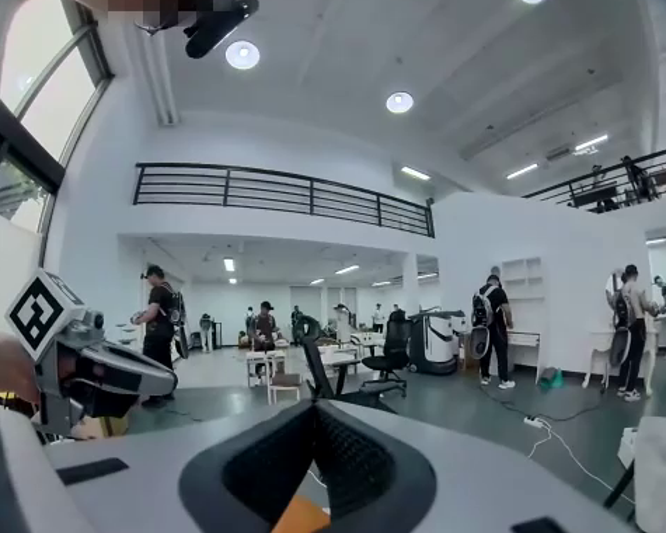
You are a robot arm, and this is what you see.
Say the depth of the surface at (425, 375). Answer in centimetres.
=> 310.5 centimetres.
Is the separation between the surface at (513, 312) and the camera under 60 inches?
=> No.
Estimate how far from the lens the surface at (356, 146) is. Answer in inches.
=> 185.6 inches.
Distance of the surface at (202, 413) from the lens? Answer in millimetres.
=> 1808 millimetres.
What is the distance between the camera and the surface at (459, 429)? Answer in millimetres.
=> 1456 millimetres.
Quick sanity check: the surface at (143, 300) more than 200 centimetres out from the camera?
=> Yes.
